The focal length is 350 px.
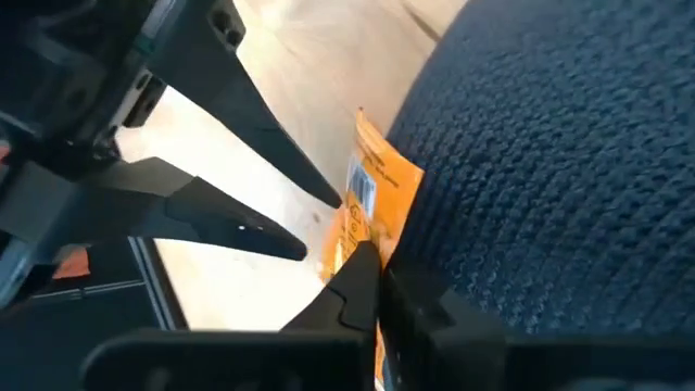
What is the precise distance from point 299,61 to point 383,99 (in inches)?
2.14

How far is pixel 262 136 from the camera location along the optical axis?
0.12 meters

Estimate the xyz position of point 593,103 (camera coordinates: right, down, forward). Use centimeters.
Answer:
(6.5, -2.4, 9.2)

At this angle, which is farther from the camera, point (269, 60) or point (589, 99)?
point (269, 60)

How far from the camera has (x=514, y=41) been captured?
104 mm

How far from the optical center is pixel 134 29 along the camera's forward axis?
0.10 m

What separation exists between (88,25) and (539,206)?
0.438 feet

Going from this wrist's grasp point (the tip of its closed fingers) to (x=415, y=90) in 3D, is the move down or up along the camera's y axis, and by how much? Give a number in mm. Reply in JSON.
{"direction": "up", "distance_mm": 55}

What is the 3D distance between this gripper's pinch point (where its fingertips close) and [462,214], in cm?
3.0

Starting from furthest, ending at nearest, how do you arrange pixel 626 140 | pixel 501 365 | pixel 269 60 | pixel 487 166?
pixel 269 60 → pixel 487 166 → pixel 626 140 → pixel 501 365

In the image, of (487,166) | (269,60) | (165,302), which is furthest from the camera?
(165,302)

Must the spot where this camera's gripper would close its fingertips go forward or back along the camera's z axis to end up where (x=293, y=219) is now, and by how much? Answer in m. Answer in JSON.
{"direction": "forward", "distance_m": 0.061}

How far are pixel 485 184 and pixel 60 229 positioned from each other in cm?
12.7

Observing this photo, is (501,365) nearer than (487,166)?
Yes

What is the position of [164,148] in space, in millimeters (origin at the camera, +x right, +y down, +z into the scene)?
(-135, -35, 261)

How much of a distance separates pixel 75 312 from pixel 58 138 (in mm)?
2307

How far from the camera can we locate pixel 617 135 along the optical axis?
0.291 ft

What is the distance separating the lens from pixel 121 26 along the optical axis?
0.10 m

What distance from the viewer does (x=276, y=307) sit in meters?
0.18

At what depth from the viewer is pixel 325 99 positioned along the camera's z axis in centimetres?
15.6

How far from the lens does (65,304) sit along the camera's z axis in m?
1.87

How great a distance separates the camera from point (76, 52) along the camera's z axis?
0.10 metres

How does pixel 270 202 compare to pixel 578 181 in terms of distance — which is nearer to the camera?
pixel 578 181

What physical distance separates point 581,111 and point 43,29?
142 mm

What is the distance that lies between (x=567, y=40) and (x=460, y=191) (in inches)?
2.00

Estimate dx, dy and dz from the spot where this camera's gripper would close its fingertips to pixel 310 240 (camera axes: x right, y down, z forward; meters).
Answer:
(-0.027, 0.003, 0.054)

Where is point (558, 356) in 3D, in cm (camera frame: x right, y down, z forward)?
(2.1, 1.6, 3.5)
